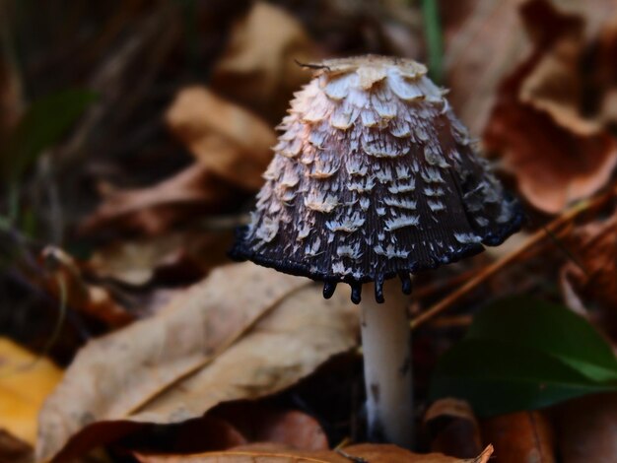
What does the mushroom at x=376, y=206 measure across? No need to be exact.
Approximately 61 mm.
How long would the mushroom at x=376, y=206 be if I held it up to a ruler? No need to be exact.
Approximately 91 mm.
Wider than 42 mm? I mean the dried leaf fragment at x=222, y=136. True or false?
False.
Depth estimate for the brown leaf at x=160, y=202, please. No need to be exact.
Approximately 383 mm.
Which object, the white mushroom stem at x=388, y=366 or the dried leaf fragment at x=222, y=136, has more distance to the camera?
The dried leaf fragment.
